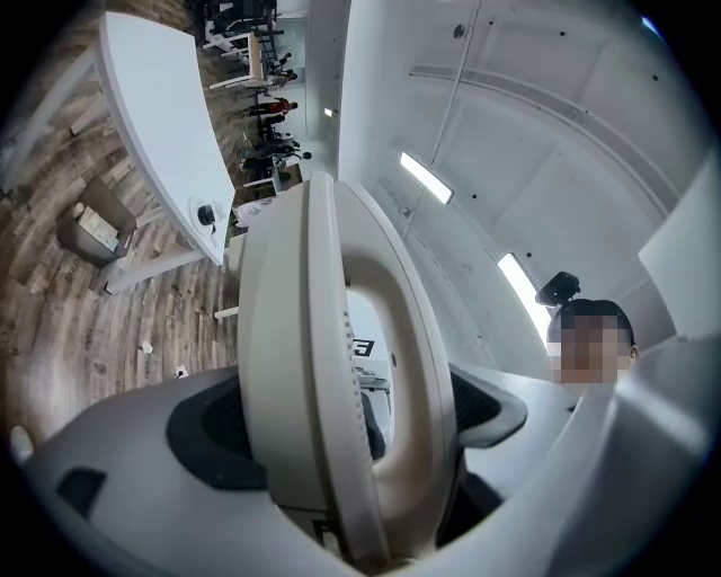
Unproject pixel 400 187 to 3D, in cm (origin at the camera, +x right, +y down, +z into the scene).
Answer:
(80.7, -192.7, 305.7)

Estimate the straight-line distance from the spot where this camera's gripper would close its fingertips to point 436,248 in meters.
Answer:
2.878

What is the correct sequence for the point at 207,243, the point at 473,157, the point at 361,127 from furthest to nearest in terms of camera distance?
1. the point at 361,127
2. the point at 473,157
3. the point at 207,243

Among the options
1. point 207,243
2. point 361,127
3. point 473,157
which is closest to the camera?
point 207,243

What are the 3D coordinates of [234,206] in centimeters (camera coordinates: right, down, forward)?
(-209.6, -131.5, 234.2)

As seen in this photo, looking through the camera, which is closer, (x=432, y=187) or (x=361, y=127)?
(x=432, y=187)

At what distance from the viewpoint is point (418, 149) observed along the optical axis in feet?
7.754

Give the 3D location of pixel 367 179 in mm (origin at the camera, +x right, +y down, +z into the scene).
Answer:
(183, -2364, 3469)

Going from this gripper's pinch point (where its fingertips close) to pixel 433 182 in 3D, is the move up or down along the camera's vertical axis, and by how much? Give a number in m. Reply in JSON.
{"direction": "up", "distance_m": 1.296}

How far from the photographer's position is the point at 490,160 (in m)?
1.458

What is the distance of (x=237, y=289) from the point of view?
1.971 m

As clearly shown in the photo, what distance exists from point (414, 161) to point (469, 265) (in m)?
1.613

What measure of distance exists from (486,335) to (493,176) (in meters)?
2.076

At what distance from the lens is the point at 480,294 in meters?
2.052

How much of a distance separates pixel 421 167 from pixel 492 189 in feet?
3.036

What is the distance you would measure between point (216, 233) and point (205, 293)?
3.917ft

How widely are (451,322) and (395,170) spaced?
304.8 centimetres

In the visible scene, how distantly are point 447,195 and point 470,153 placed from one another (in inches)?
33.30

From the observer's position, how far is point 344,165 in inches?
118.52

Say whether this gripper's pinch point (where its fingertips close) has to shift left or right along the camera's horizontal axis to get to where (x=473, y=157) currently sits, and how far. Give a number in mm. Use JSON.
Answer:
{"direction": "right", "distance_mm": 1456}

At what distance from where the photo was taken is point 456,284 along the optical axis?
239.1 cm

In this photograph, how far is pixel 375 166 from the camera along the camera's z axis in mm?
3230

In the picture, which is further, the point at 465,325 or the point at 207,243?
the point at 465,325

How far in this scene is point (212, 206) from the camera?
43.8cm

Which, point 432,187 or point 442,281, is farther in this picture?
point 442,281

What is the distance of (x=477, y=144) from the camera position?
1519 mm

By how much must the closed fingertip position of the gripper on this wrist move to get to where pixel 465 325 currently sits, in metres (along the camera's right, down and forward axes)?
(1.496, 0.519, 2.045)
